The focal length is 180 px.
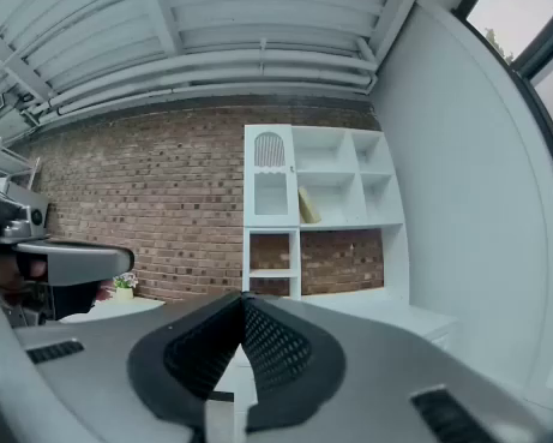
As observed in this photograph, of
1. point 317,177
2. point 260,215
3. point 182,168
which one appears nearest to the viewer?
point 260,215

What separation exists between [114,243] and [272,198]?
4.298ft

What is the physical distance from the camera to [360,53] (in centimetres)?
131.2

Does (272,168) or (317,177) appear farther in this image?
(317,177)

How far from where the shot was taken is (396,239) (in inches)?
45.68

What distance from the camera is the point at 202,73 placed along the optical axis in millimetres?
1118

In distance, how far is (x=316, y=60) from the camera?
1.110 metres

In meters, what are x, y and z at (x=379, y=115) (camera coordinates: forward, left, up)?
(1.528, -1.046, 0.986)

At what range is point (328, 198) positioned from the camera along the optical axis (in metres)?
1.305

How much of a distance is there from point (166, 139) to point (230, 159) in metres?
0.637

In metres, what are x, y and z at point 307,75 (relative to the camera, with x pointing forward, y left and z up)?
(1.249, -0.310, 1.201)

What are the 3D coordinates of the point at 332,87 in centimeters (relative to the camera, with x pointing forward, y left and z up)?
(140.4, -56.5, 120.2)

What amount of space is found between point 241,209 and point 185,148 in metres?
0.724

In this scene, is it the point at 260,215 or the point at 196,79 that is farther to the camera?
the point at 196,79

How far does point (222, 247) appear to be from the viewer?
1233 mm

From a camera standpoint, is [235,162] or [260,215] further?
[235,162]

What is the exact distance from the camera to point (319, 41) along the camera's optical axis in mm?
1238

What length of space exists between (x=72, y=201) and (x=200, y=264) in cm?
148.7

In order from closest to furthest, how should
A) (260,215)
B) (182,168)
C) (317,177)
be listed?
(260,215)
(317,177)
(182,168)

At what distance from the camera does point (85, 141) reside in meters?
1.160

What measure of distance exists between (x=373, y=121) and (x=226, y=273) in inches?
75.13

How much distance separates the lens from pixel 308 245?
4.319ft

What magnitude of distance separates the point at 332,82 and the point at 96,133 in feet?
8.111
